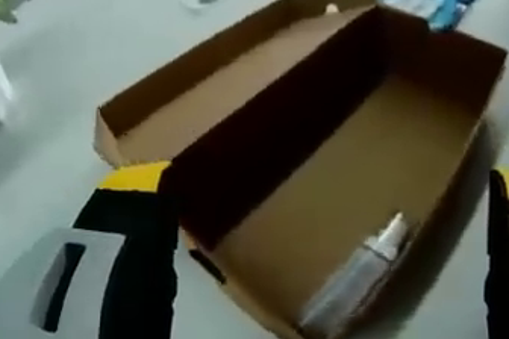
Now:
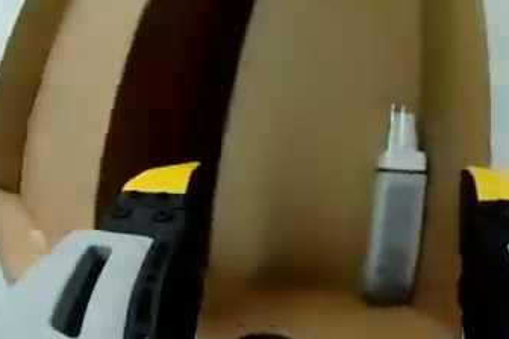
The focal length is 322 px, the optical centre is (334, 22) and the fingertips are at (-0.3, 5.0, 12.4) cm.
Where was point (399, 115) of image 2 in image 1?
[395, 221]
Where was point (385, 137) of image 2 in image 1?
[379, 230]
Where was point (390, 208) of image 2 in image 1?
[353, 273]
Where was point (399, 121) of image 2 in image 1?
[393, 225]
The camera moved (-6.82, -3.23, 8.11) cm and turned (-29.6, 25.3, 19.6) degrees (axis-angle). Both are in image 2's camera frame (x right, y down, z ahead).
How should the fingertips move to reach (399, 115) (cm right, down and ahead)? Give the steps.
In image 1: (395, 221)
Lens distortion: too large to triangulate
Depth ~ 18.4 cm
Right of the camera ~ 3.8 cm
Down from the camera ~ 5.6 cm
Offset = (right, down, depth) - fingertips = (3.8, 5.6, 18.4) - (-0.3, 5.0, 12.4) = (4.1, 0.6, 6.0) cm
Would closing now pinch that exact spot? no
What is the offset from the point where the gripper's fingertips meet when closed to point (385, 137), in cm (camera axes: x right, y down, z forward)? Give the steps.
In image 1: (379, 230)
Lens distortion: too large to triangulate
Depth ~ 19.6 cm
Right of the camera ~ 3.3 cm
Down from the camera ~ 7.4 cm
Offset = (right, down, depth) - fingertips = (3.3, 7.4, 19.6) - (-0.3, 5.0, 12.4) = (3.6, 2.4, 7.2) cm
Would closing now pinch that exact spot? no
